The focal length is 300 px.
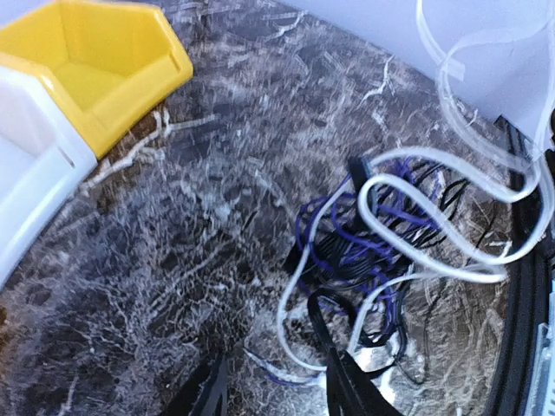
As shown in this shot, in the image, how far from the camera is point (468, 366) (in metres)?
0.164

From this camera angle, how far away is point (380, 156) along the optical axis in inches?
10.32

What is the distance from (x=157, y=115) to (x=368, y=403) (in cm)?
24.7

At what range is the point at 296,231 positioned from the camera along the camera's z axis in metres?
0.199

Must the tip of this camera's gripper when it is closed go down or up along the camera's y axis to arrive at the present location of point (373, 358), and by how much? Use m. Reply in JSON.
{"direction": "down", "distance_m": 0.038}

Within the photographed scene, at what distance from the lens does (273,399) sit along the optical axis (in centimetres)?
13.8

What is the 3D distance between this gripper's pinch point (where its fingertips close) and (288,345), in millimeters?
68

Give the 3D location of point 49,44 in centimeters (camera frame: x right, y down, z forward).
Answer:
(-23.0, -17.2, 21.7)

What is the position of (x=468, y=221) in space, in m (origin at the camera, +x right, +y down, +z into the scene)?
(0.191, 0.012, 0.243)

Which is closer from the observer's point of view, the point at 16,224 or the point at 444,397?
the point at 16,224

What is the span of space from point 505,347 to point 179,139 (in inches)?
12.68

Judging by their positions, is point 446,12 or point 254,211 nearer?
point 254,211

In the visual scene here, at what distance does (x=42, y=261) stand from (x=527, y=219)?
46.2cm

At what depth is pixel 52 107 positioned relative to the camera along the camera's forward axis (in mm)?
135

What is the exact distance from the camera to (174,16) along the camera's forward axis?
13.99 inches

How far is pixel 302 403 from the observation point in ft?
0.454

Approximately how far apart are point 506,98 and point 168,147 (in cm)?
57.4

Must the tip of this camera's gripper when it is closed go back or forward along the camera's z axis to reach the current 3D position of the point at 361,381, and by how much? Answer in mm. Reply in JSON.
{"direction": "back", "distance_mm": 23}

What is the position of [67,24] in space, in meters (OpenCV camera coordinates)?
(-0.210, -0.191, 0.216)

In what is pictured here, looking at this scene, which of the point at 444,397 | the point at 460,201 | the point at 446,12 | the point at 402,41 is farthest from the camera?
the point at 402,41

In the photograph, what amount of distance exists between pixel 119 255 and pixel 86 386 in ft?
0.265

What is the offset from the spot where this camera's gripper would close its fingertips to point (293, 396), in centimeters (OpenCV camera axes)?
(1.0, 4.8, 4.8)

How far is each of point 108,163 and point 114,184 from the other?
0.022 m

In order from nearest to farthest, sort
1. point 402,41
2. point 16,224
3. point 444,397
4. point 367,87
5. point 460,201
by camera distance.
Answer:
point 16,224
point 444,397
point 460,201
point 367,87
point 402,41

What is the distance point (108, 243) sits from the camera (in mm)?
165

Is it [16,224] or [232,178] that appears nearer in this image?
[16,224]

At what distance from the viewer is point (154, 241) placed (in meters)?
0.174
